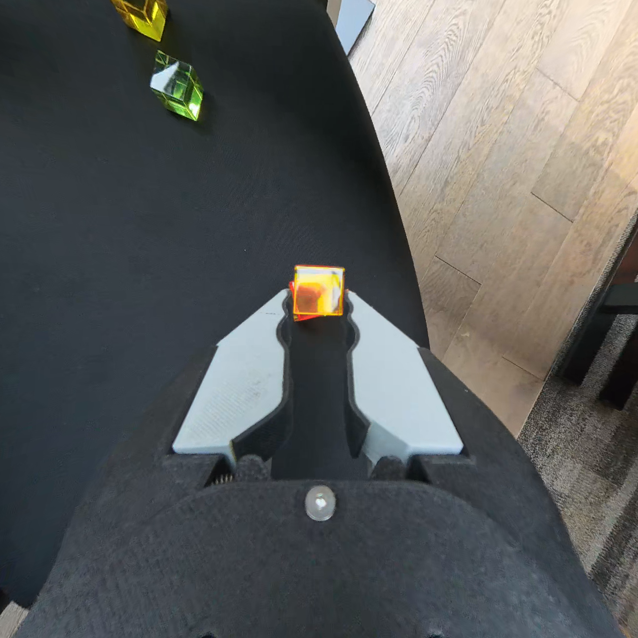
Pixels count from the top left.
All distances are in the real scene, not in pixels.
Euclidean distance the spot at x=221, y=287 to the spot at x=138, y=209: 8.9 centimetres
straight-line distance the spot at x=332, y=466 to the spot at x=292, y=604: 22.4 centimetres
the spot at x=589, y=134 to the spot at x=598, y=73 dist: 17.4 centimetres
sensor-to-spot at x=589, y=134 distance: 78.0 centimetres
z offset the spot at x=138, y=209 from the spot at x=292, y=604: 17.9 centimetres
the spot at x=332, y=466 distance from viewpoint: 24.2 centimetres
